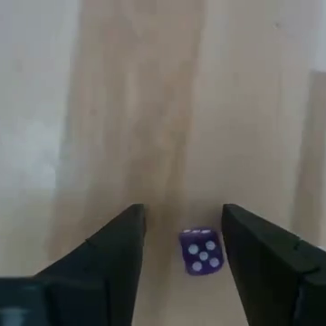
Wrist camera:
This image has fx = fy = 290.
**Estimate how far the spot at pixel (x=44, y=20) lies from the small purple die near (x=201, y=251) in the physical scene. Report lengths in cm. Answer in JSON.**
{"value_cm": 10.2}

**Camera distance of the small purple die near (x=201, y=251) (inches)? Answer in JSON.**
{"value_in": 4.1}

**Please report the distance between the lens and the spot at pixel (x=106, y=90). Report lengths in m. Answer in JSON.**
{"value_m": 0.108}

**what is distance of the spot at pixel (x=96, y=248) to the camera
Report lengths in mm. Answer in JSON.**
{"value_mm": 69}

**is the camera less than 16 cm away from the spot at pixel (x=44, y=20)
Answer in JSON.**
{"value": true}

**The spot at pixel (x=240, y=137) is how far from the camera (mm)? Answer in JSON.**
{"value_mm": 111}

